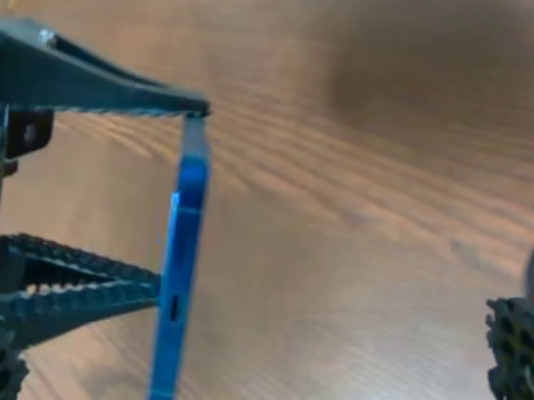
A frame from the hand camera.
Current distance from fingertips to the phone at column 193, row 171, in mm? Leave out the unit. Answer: 46
